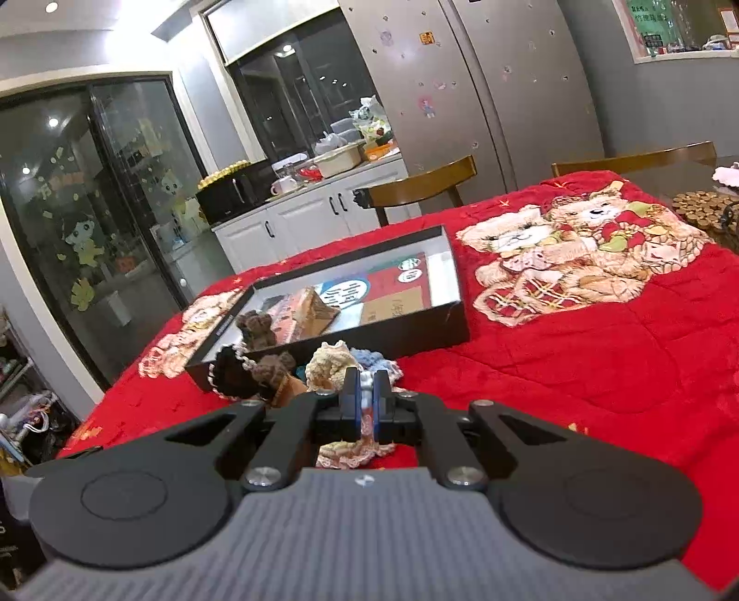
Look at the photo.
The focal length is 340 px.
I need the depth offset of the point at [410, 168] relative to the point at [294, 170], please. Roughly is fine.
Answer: -0.7 m
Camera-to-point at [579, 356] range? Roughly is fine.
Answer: 0.2 m
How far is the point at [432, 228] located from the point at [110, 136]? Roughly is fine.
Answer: 2.2 m
